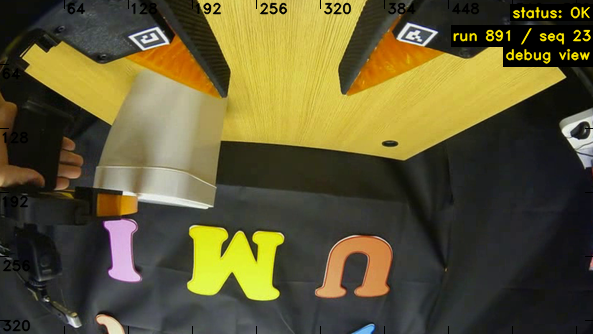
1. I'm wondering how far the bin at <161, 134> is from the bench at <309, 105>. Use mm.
about 324 mm
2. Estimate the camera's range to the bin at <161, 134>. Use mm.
about 291 mm
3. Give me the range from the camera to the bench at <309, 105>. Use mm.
about 503 mm
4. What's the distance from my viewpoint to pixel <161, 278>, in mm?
about 702 mm
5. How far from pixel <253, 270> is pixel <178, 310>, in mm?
about 421 mm
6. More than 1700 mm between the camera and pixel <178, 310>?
no
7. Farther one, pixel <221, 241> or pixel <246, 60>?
pixel <221, 241>
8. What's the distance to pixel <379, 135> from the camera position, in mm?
about 632 mm
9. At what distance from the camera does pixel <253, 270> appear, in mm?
about 730 mm
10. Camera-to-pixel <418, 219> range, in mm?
about 793 mm
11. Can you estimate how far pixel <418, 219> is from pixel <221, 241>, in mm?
about 751 mm
